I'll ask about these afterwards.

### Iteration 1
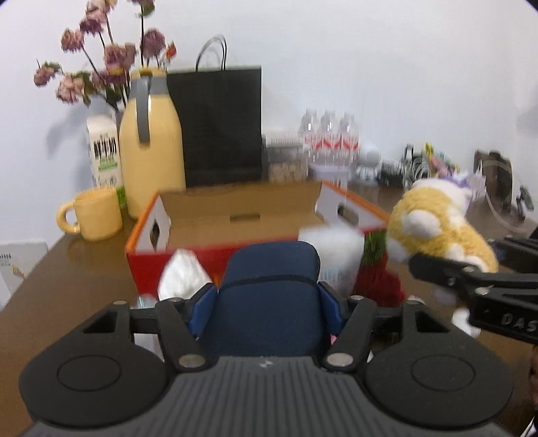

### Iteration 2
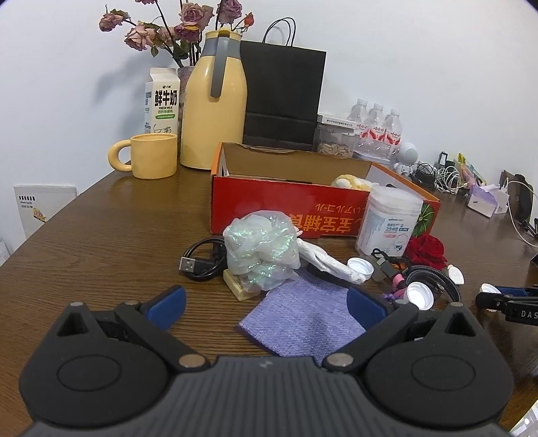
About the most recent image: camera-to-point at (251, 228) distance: 0.187 metres.
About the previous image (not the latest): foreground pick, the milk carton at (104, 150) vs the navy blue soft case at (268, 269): The navy blue soft case.
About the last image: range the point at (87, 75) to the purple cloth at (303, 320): 0.938 metres.
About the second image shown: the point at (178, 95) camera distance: 0.537 metres.
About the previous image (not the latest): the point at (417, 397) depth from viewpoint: 0.039 metres.
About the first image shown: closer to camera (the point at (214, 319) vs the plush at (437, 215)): The point at (214, 319).
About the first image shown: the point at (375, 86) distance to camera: 0.715 metres.
